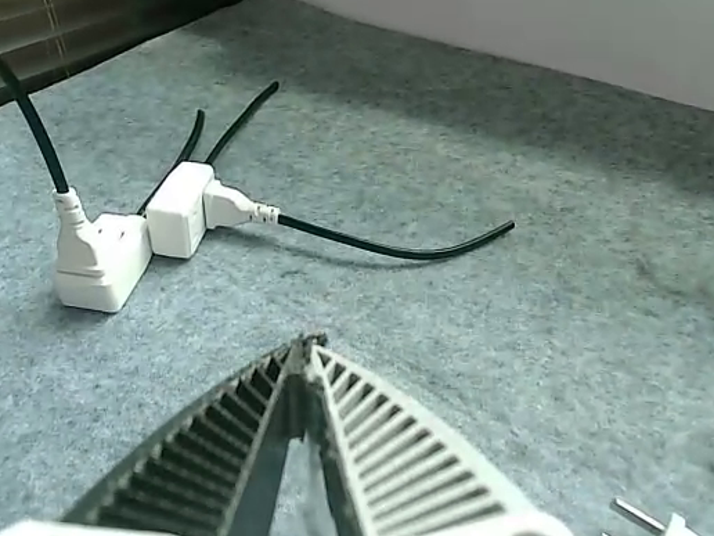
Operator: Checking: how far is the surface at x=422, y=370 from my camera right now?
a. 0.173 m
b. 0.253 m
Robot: b. 0.253 m
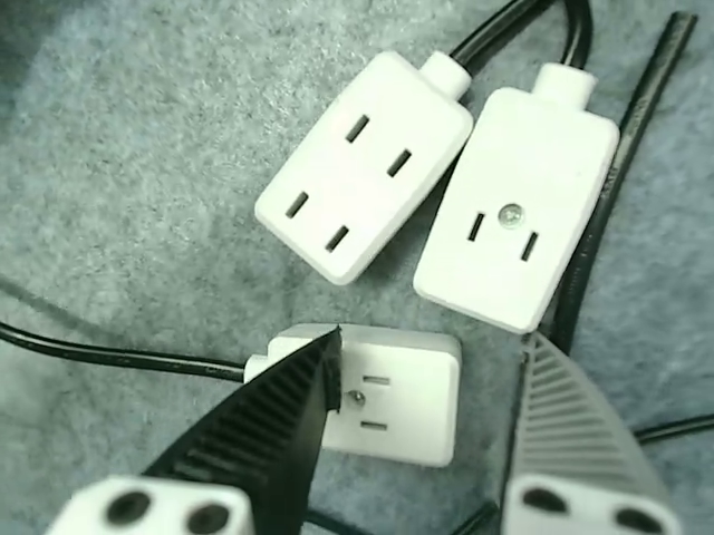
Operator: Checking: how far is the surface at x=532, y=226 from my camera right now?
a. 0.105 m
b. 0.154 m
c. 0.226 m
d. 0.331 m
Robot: a. 0.105 m
